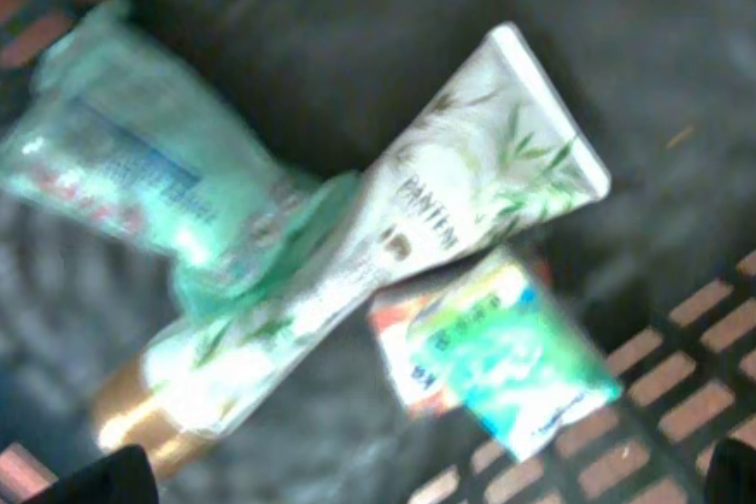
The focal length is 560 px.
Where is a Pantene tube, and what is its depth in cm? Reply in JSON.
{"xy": [492, 166], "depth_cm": 20.5}
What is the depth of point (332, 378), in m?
0.257
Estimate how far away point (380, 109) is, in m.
0.228
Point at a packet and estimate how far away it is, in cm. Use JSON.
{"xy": [128, 152], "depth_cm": 18.7}
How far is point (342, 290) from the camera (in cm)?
19.6
